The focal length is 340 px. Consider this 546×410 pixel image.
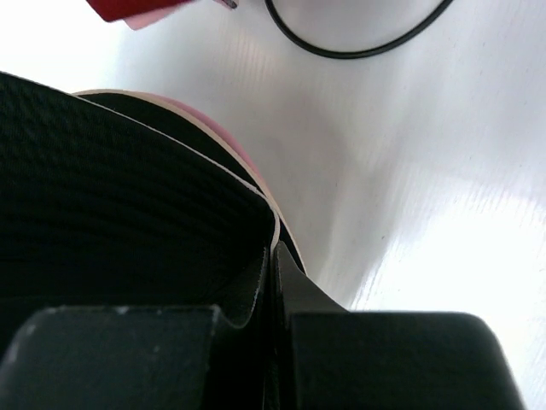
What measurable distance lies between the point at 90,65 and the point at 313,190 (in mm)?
256

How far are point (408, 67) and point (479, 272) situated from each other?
0.15m

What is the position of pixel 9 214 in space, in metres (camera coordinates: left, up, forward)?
(0.113, -0.003, 0.140)

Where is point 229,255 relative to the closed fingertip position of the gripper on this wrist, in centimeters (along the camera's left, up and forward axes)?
(2.1, -0.5, 0.3)

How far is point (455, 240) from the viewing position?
0.739 ft

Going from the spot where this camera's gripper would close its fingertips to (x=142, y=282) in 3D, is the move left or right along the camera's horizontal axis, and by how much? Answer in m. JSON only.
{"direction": "left", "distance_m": 0.059}

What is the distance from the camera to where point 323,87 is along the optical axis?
24.2 centimetres

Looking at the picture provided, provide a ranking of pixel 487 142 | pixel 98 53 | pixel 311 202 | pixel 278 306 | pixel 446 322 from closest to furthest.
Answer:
pixel 446 322 < pixel 278 306 < pixel 487 142 < pixel 311 202 < pixel 98 53

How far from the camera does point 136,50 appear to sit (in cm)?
30.1

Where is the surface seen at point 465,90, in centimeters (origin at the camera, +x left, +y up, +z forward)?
(-11.9, 7.3, 20.9)

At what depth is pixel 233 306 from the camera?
0.257ft

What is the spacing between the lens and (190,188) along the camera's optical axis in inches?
5.98

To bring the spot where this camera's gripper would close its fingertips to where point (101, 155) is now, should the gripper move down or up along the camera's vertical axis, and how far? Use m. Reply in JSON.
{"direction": "up", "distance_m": 0.040}

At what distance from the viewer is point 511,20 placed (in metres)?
0.19

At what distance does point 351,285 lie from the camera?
0.26 meters

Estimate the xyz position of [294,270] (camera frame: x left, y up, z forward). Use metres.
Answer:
(-0.006, -0.020, 0.107)

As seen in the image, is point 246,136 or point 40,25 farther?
point 40,25

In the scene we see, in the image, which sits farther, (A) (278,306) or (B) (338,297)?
(B) (338,297)

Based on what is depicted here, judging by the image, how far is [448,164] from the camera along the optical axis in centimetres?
21.9

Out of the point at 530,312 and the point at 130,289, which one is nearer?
the point at 130,289

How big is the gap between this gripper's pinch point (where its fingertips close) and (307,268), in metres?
0.13

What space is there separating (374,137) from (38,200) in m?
0.20

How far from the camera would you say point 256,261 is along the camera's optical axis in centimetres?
11.8

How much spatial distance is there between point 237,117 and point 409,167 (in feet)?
0.46

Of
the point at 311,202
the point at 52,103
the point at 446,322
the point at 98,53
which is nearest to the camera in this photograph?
the point at 446,322

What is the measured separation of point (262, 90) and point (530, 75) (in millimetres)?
175

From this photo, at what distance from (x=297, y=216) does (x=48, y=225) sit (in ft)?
0.55
